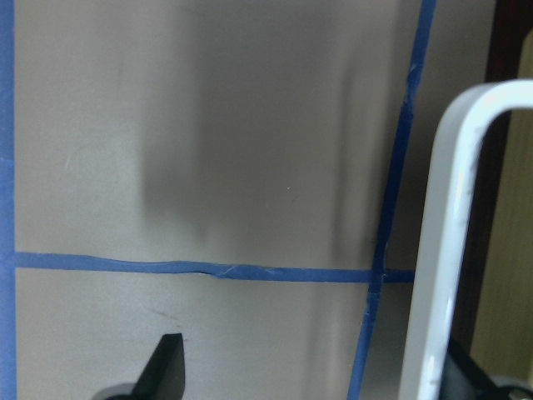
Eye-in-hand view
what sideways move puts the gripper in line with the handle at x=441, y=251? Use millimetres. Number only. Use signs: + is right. +56
